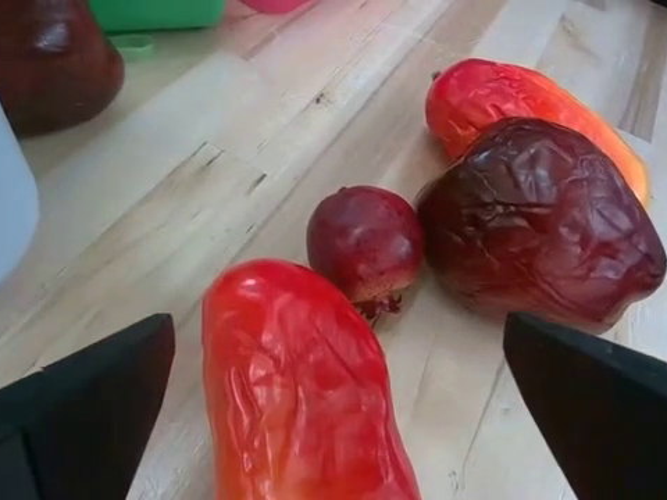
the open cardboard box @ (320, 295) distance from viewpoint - Open cardboard box not visible
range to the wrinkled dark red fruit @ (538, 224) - 15.9 cm
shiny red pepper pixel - (302, 389)
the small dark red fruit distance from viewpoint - 16.9 cm
